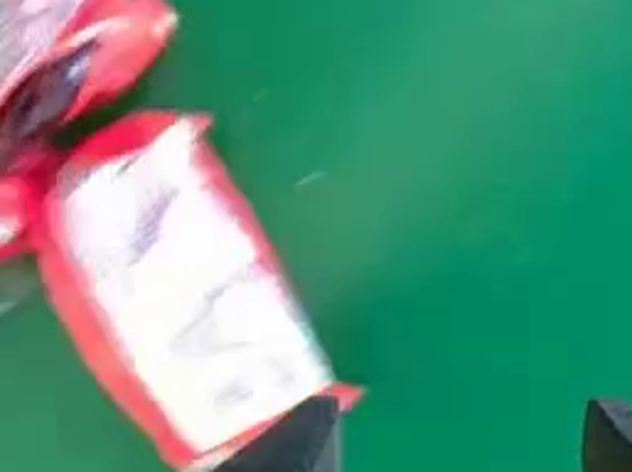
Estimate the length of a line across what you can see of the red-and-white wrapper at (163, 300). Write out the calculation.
True size ≈ 4.2 cm
Edge pixels: (77, 347), (270, 243)
Size in the image = √((270 - 77)² + (347 - 243)²) = 219 px
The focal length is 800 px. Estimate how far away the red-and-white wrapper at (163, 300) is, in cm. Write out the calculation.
Distance = focal length · true size / size in the image = 800 · 4.2 / 219 = 15.3 cm
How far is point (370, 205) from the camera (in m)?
0.17
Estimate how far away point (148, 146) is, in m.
0.15
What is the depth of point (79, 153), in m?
0.15
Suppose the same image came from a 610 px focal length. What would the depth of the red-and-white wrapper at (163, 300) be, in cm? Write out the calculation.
Distance = focal length · true size / size in the image = 610 · 4.2 / 219 = 11.7 cm
